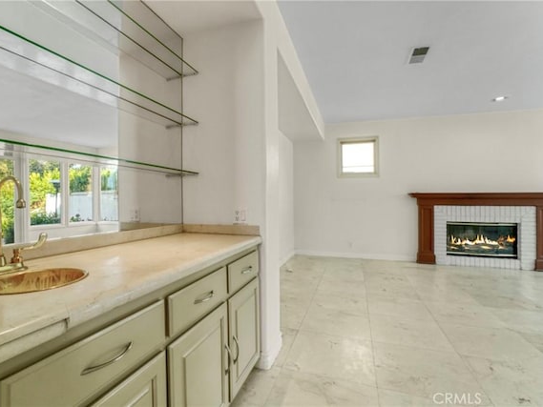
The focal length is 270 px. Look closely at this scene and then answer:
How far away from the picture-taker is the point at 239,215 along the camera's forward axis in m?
1.98

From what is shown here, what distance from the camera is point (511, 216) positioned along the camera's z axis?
4.72 m

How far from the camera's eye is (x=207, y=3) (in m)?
1.76

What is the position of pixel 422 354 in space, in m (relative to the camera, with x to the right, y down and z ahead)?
(1.16, 1.16, 2.14)

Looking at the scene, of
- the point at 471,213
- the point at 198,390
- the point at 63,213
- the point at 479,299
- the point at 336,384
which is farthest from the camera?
the point at 471,213

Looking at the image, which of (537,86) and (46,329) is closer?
(46,329)

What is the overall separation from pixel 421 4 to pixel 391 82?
148cm

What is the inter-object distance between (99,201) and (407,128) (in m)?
5.32

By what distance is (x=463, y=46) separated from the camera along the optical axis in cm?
276

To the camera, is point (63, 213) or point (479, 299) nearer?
point (63, 213)

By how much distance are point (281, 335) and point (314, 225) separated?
138 inches

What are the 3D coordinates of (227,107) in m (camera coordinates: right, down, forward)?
(-0.33, -0.72, 2.01)

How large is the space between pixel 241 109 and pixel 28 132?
123 centimetres

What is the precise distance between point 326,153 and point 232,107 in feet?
12.9

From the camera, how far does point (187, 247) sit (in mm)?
1459

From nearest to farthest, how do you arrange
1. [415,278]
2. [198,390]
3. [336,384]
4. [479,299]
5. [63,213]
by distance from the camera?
[198,390] → [63,213] → [336,384] → [479,299] → [415,278]

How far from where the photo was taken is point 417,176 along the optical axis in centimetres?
522

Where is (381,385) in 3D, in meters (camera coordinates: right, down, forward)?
(0.70, 1.18, 1.78)

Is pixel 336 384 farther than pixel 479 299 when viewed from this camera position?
No

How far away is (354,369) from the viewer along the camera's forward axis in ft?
6.36

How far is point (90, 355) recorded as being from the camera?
70 cm

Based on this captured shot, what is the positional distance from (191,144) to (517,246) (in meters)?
5.63

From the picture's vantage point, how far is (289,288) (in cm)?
368
